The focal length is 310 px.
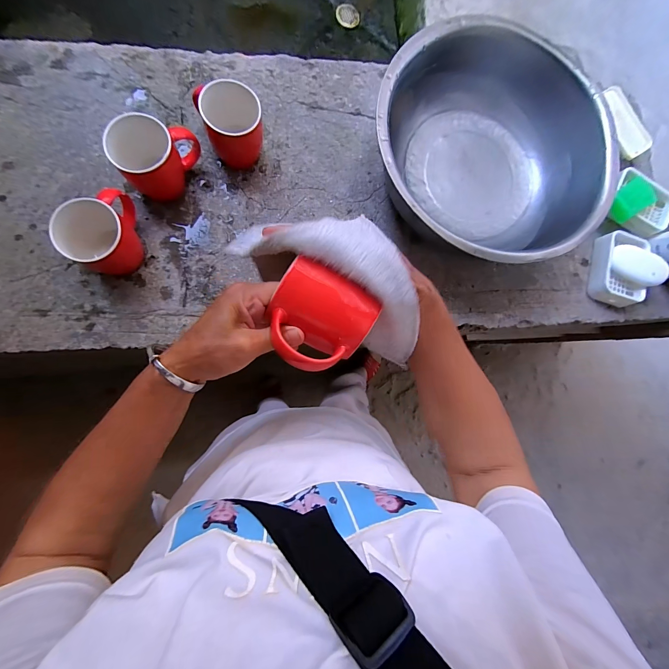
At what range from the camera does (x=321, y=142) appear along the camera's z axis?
528 mm

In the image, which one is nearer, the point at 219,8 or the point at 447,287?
the point at 447,287

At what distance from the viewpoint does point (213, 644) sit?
0.14 meters

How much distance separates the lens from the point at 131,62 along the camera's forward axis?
0.50 metres

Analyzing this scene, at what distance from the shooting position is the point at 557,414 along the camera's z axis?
125.0 centimetres

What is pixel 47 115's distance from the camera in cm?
47.2

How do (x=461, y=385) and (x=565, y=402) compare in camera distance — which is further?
(x=565, y=402)

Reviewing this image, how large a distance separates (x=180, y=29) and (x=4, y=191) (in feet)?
4.87

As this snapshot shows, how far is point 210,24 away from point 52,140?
144.2 cm

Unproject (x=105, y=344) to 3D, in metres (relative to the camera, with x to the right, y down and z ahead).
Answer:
(-0.334, 0.015, 0.450)

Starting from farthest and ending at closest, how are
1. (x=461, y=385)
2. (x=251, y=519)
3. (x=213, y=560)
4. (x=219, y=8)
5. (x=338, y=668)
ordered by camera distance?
(x=219, y=8)
(x=461, y=385)
(x=251, y=519)
(x=213, y=560)
(x=338, y=668)

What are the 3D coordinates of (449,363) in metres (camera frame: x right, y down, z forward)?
(0.115, 0.030, 0.313)

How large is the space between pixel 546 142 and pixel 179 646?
2.436 feet

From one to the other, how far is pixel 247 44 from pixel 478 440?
188.0 centimetres

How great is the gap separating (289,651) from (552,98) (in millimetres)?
740

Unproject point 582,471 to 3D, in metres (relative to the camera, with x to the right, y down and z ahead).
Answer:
(0.983, 0.547, 1.240)

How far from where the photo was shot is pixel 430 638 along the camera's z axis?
5.94 inches

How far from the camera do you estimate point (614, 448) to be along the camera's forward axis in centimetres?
125.1

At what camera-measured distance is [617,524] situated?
4.041 ft

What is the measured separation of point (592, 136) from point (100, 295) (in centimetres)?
77.4

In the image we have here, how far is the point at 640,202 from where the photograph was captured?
0.56 m

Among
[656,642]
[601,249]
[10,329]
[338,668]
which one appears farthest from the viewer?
[656,642]

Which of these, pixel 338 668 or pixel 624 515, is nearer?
pixel 338 668
